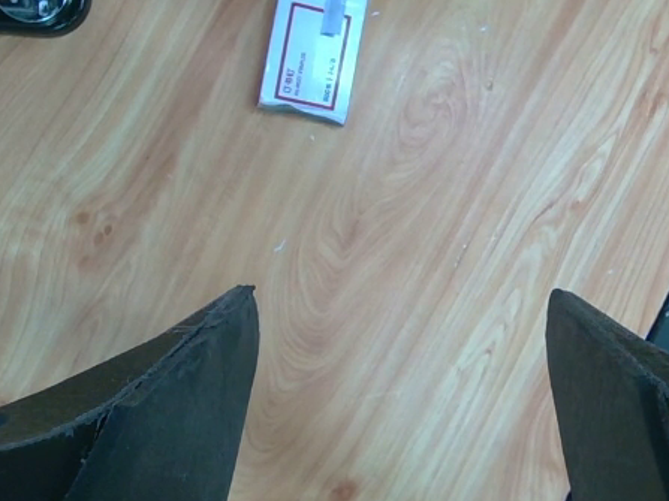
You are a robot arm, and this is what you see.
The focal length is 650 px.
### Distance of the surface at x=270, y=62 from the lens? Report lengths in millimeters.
around 283mm

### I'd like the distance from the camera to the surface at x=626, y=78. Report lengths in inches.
around 12.6in

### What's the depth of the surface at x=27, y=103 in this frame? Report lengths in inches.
around 11.2in

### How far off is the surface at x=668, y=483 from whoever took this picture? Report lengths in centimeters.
around 7.9cm

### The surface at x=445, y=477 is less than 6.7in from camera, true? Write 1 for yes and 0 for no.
0

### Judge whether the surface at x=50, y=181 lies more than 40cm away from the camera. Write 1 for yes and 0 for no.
0

